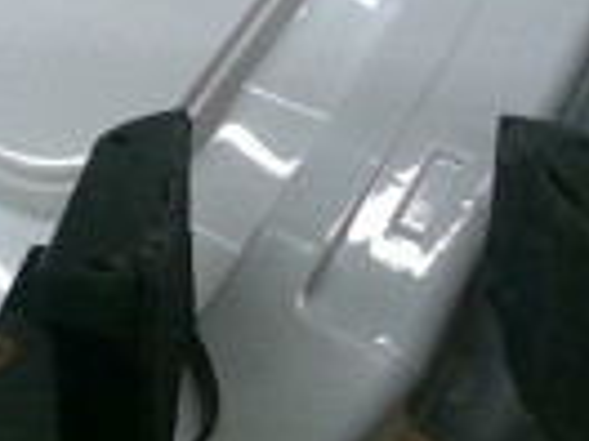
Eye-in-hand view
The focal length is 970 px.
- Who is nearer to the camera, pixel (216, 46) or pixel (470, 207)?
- I'd say pixel (470, 207).
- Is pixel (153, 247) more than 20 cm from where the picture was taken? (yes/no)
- No.
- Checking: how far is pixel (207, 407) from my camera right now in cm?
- I'd say 9.8 cm.
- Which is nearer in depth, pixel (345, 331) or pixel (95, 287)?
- Pixel (95, 287), by the look of it.
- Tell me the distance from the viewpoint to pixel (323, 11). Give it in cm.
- I'd estimate 14.8 cm.
